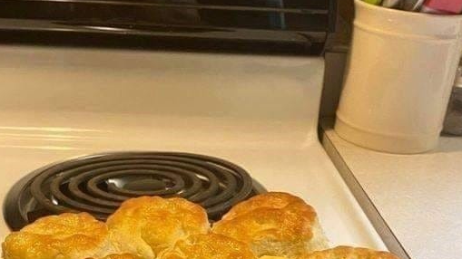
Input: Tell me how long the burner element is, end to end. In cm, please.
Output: around 21.0 cm
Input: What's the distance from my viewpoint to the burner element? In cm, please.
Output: around 95.3 cm
